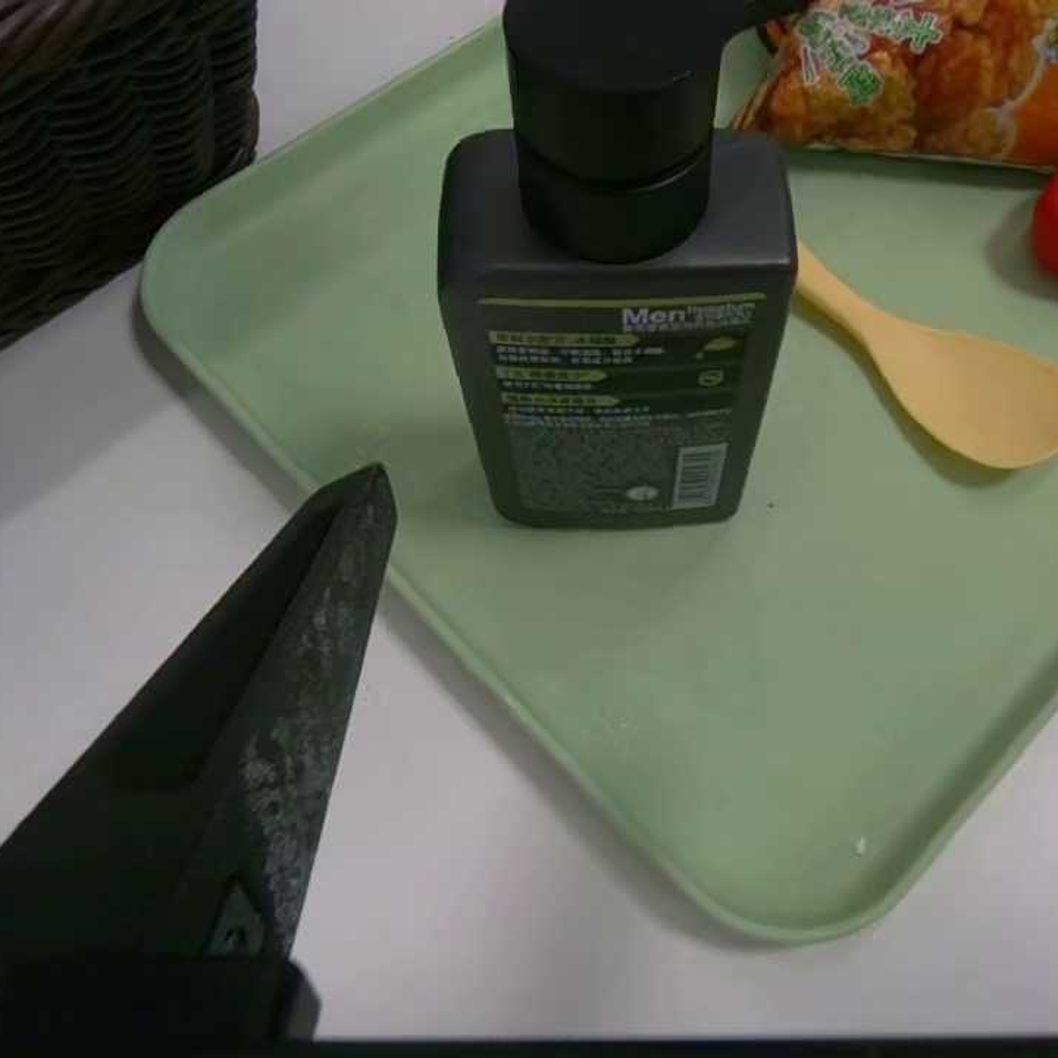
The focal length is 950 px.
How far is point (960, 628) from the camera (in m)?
0.242
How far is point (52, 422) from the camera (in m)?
0.259
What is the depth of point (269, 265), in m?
0.280
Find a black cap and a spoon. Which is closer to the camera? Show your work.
Black cap: pixel (610, 56), depth ≈ 13.1 cm
Spoon: pixel (989, 394), depth ≈ 26.4 cm
Comparison: 13.1 < 26.4
Closer: black cap
